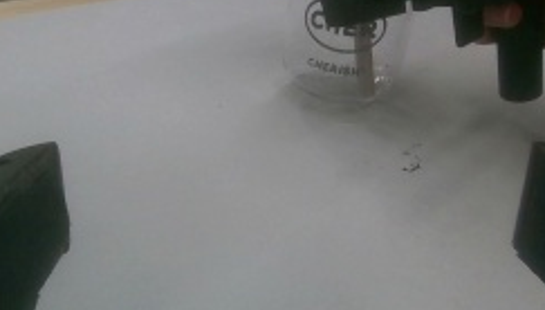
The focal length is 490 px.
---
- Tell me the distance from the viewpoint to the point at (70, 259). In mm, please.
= 177
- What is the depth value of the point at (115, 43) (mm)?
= 335
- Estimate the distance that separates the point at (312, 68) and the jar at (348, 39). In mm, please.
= 28
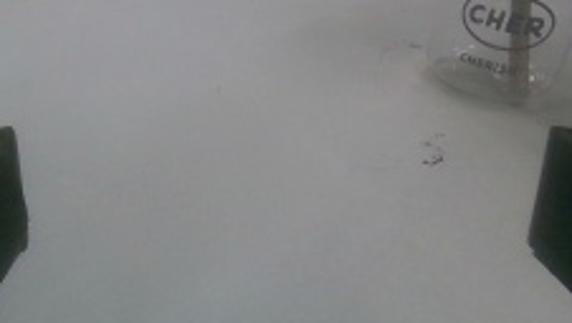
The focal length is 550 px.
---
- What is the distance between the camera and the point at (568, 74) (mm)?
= 360
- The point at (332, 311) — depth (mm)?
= 188
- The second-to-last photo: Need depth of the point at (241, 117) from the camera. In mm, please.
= 273
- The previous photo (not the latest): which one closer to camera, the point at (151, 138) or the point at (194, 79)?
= point at (151, 138)
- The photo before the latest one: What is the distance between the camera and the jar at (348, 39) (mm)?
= 254
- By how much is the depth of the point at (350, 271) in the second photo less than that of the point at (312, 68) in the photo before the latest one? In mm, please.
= 68
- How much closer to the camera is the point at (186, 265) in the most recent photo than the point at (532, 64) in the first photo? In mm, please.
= 81
